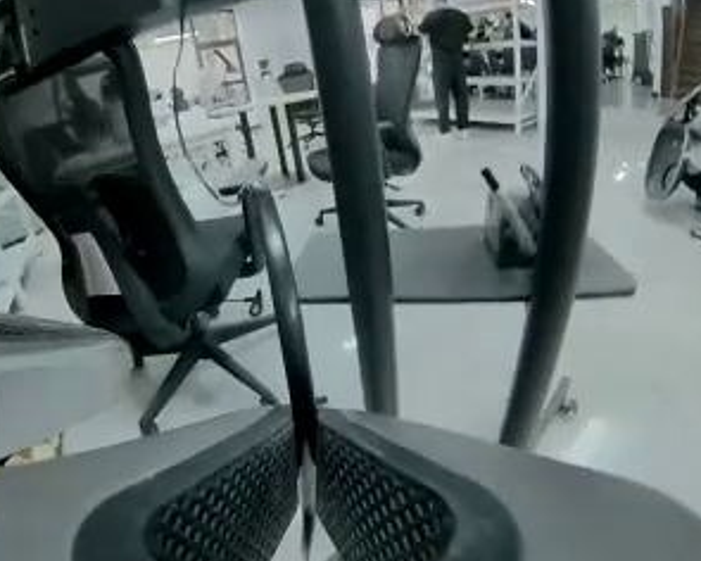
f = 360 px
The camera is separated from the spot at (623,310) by 122.0 centimetres.
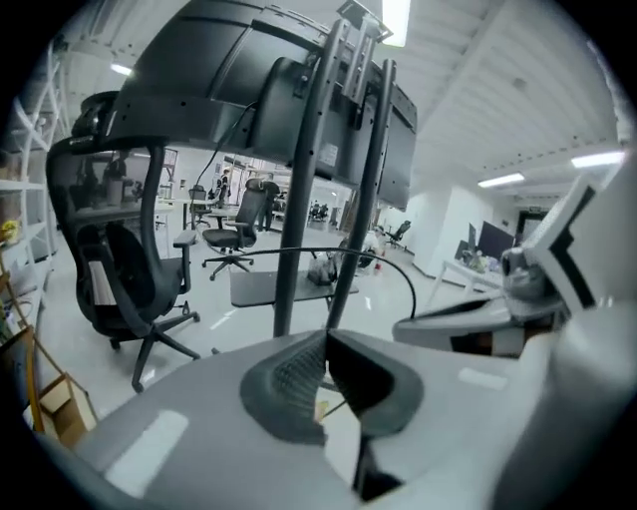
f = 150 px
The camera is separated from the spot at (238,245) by 147.4 centimetres.
